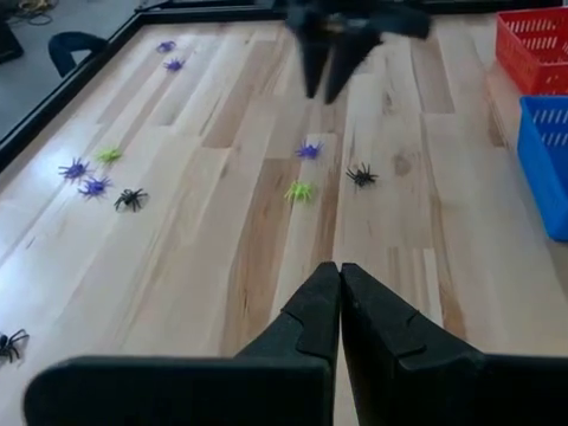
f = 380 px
I want the depth gap: how far behind point (179, 333) is point (462, 149)? Measure in inches.
4.1
What's nearer the camera in this picture, point (18, 386) or point (44, 160)?
point (18, 386)
So how far away from us is point (301, 123) in this picture? Measure in inches.
18.9
Estimate the distance between the camera and point (361, 123). Measure in inches.
18.3
Check whether the distance from the camera to point (449, 133) exceeds 30 inches.
no
